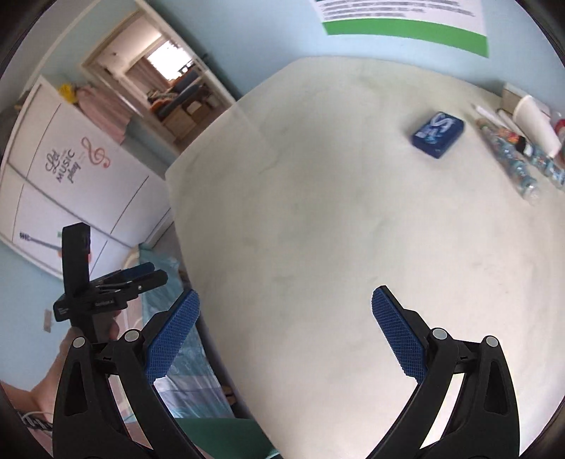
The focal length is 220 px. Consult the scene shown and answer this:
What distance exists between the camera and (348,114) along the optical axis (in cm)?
35.0

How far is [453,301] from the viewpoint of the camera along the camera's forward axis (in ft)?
0.529

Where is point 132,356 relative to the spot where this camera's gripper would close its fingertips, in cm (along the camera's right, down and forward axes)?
(-5.4, 0.7, -7.8)

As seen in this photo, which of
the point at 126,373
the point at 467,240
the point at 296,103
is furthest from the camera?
the point at 296,103

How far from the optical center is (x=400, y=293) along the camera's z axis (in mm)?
194

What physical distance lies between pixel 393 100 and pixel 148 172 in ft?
6.124

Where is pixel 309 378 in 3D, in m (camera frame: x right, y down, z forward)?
(0.027, 0.160, 0.194)

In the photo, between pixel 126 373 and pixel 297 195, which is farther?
pixel 297 195

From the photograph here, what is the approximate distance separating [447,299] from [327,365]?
0.144m

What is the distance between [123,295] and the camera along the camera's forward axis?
17.1 centimetres

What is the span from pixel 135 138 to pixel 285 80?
6.184 ft

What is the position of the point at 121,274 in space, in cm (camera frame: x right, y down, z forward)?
(-23.9, 6.4, 24.6)

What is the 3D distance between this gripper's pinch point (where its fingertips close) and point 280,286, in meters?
0.138

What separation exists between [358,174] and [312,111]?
0.218m

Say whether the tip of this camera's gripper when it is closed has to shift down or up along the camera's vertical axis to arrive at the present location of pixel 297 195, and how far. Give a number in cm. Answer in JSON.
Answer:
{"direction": "up", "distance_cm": 8.9}

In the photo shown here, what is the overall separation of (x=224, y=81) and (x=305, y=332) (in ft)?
6.204

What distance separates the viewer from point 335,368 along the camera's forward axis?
18.8 cm

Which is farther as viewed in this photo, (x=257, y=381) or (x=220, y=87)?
(x=220, y=87)

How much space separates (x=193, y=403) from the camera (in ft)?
2.048

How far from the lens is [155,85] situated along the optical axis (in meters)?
3.526

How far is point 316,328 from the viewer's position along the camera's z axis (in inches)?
8.62

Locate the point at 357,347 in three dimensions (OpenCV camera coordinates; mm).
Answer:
(74, 119, 190)

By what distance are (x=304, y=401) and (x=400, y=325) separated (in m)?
0.184

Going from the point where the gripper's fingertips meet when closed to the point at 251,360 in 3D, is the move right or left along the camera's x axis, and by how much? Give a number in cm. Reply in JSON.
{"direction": "left", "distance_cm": 4.3}

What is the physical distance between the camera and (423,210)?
0.218m

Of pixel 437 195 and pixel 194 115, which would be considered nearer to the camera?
pixel 437 195

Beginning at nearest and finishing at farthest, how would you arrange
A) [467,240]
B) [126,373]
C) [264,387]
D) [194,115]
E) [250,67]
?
1. [126,373]
2. [467,240]
3. [264,387]
4. [250,67]
5. [194,115]
